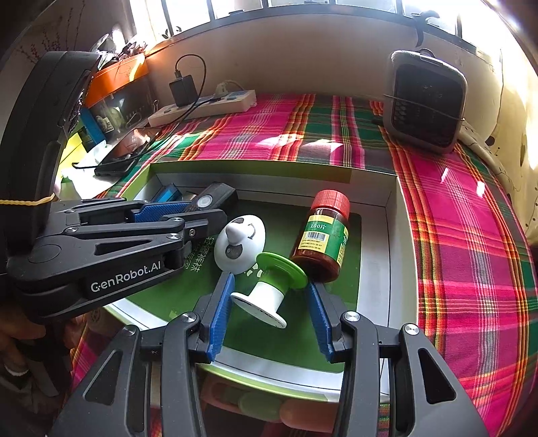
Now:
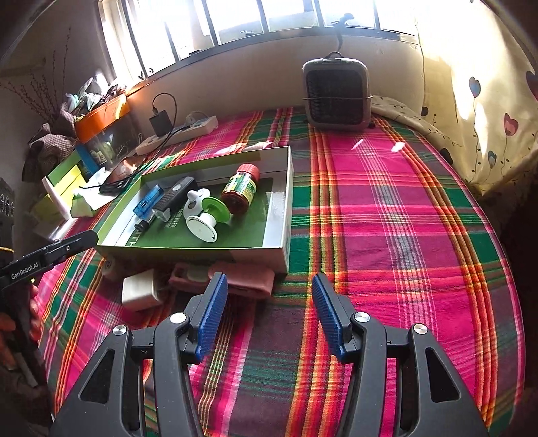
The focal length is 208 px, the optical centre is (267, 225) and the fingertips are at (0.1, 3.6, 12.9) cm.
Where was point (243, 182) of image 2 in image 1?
[335, 235]
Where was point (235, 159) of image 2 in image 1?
[306, 170]
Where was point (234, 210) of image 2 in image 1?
[311, 275]
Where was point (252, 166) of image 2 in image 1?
[339, 194]
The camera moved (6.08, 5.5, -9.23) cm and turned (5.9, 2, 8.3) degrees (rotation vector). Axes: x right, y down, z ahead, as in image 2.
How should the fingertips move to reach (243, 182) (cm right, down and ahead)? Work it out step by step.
Match in image 1: (335, 235)
Lens distortion: small
Without the rotation = (335, 235) rotated by (-5.9, -2, -8.3) degrees = (330, 247)
Parallax in x = 330 - 243 = 87 px
Pixels from centre = 330 - 267 = 63 px
Depth = (focal length · move right - pixels from centre · move ahead) / parallax = (208 · 6.08 - 63 · (-9.23)) / 87 = (1264.64 - (-581.49)) / 87 = 1846.13 / 87 = 21.2 cm
Right of the camera ≈ -2.5 cm
Down from the camera ≈ -4.5 cm
Offset = (right, down, depth) - fingertips = (-2.5, -4.5, 21.2) - (0.1, 3.6, 12.9) = (-2.6, -8.1, 8.3) cm
If I closed now, would that point be between the fingertips? no
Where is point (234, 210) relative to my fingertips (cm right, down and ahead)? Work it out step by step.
Match in image 1: (311, 275)
Lens distortion: small
Without the rotation = (311, 275) rotated by (-5.9, -2, -8.3) degrees = (313, 291)
Parallax in y = 291 - 210 = 81 px
Pixels from centre = 291 - 225 = 66 px
Depth = (focal length · move down - pixels from centre · move ahead) / parallax = (208 · 5.5 - 66 · (-9.23)) / 81 = (1144 - (-609.18)) / 81 = 1753.18 / 81 = 21.6 cm
Right of the camera = (x - centre x) · depth / focal length = (234 - 267) · 21.6 / 208 = -3.4 cm
Down from the camera = (y - centre y) · depth / focal length = (210 - 225) · 21.6 / 208 = -1.6 cm
Offset = (right, down, depth) - fingertips = (-3.4, -1.6, 21.6) - (0.1, 3.6, 12.9) = (-3.5, -5.2, 8.7) cm
If I closed now, would that point be between the fingertips? no
